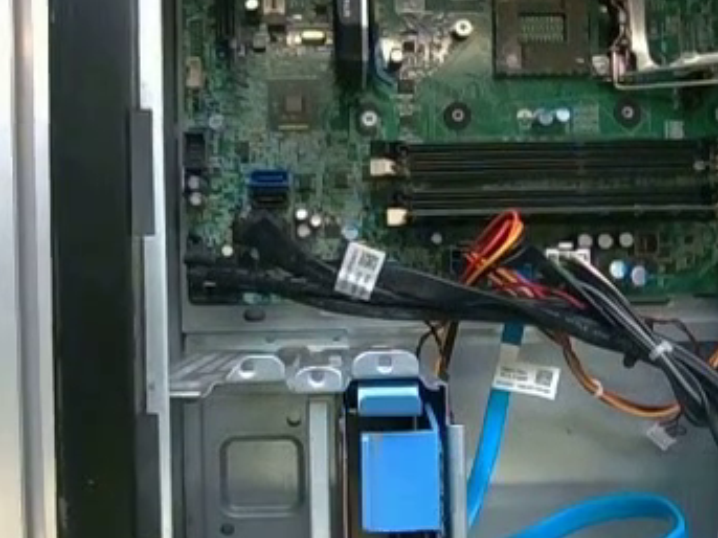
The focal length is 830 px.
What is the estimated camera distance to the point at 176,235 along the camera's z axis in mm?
347

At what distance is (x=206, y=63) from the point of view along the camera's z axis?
360 mm

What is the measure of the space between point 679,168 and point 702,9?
2.91 inches

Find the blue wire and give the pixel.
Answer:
(601, 507)

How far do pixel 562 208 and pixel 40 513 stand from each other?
26.6 cm

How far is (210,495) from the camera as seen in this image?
37.0cm

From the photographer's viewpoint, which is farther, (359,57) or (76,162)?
(359,57)

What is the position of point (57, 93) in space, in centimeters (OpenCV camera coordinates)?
(-7.4, -4.3, 20.1)

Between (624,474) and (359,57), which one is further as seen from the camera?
(624,474)

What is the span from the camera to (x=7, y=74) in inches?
14.78

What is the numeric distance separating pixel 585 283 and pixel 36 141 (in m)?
0.245

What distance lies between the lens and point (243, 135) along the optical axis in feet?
1.180

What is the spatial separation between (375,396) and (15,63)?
262mm

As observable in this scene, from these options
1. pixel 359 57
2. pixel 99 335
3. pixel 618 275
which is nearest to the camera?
pixel 99 335

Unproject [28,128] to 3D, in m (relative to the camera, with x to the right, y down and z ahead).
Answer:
(-0.152, -0.064, 0.377)

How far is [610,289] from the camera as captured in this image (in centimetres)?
31.2

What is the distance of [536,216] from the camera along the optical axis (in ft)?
1.143

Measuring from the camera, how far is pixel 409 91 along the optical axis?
0.361m

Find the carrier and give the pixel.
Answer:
[400, 469]
